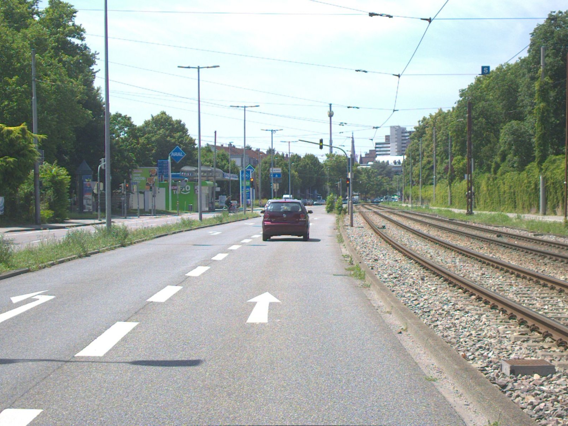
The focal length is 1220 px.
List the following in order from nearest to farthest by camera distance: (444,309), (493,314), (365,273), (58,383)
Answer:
(58,383) → (493,314) → (444,309) → (365,273)

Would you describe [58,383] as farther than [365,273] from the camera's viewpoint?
No

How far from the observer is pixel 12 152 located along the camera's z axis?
72395 mm

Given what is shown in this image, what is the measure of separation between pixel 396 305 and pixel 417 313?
183cm

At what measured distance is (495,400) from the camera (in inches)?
327

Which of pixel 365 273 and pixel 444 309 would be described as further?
pixel 365 273

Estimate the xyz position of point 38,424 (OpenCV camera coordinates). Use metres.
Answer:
(-1.56, 1.34, 7.75)

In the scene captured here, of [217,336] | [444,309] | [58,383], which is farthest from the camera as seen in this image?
[444,309]

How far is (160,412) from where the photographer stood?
832 centimetres

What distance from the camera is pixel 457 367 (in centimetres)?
1004

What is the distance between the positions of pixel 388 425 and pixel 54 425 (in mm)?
2173

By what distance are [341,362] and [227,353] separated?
3.76 ft

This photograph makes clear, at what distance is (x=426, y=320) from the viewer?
45.5 feet

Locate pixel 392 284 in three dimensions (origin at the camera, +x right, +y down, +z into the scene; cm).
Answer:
(176, 116, 1976)

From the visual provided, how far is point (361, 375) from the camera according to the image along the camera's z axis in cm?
1014

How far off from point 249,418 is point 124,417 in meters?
0.85

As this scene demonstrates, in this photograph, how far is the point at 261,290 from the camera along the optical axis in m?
19.9

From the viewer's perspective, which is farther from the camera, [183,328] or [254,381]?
[183,328]

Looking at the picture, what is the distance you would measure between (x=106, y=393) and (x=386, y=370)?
256 centimetres

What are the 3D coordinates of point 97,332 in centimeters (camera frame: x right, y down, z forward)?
(-201, 128, 1309)

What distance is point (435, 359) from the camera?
11.2 meters

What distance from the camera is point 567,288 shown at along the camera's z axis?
61.7ft

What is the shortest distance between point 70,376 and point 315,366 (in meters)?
2.18
